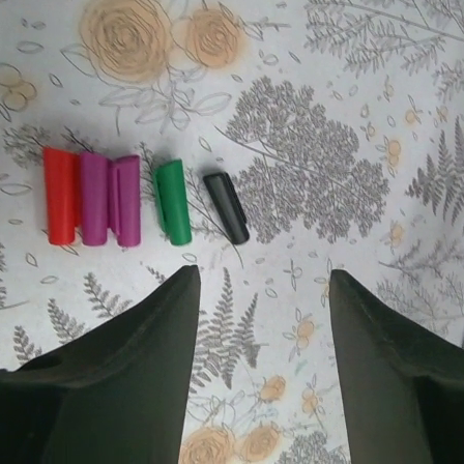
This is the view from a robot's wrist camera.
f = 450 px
does the pen barrel at column 92, row 163 fall within 5cm of gripper tips
Reply YES or NO.
=> NO
how far ahead along the gripper direction is the red cap at column 59, row 161
=> Estimated 5.3cm.
On which side, left or right, of the fingers is the black cap at column 218, row 181?
=> Left, I think.
How far ahead, along the approach direction, is the green pen cap at column 172, row 205 from the gripper fingers?
=> The green pen cap at column 172, row 205 is 6.0cm ahead.
Tell me whether the jaws would still fall short of the black cap at column 218, row 181 once pushed 4cm along their axis. Reply YES or NO.
=> YES
